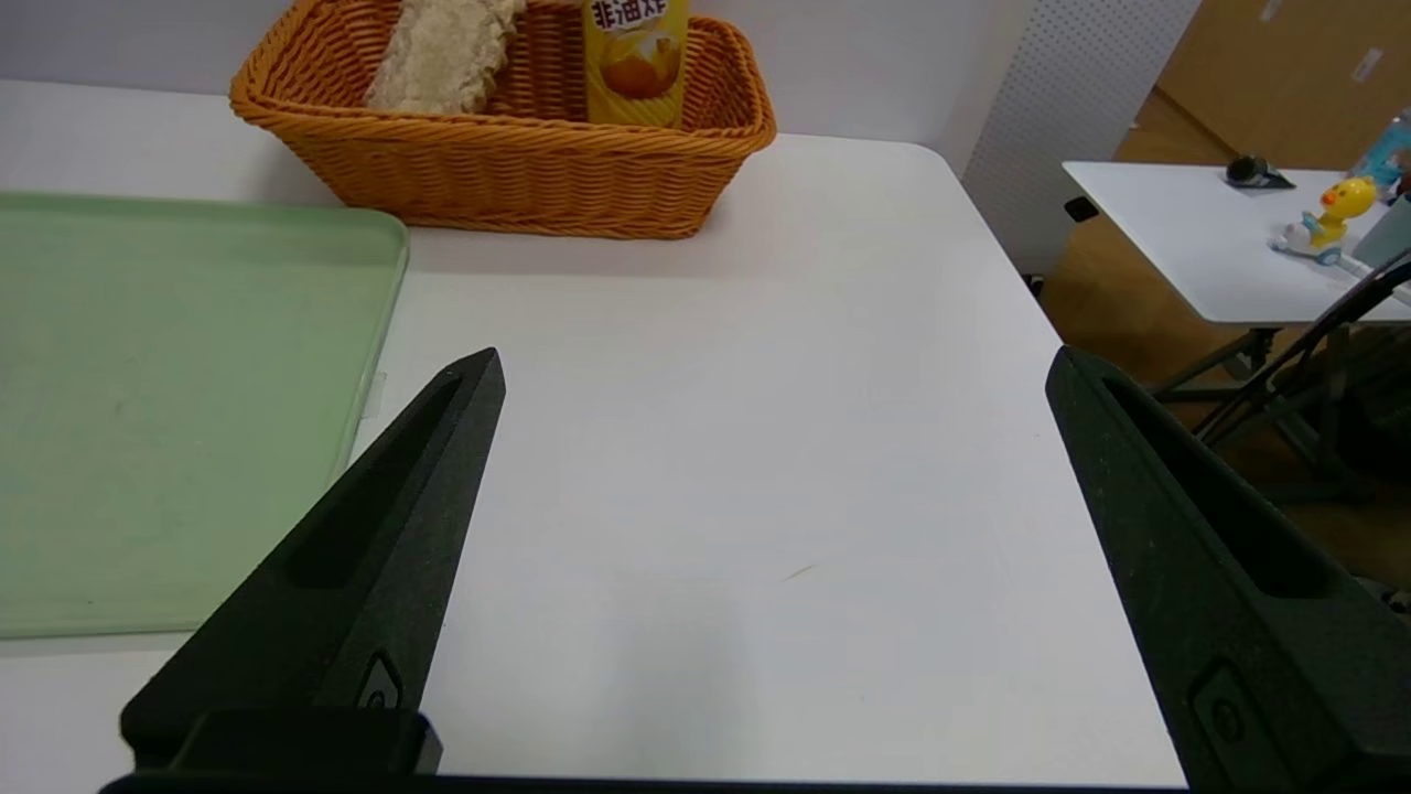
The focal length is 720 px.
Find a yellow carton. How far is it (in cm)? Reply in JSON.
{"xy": [648, 64], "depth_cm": 42.5}
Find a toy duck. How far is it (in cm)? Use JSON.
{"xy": [1310, 238], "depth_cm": 107.1}
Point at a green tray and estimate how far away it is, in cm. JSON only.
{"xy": [198, 310], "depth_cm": 37.2}
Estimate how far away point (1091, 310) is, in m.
1.833
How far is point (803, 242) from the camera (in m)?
0.499
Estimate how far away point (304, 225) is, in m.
0.426
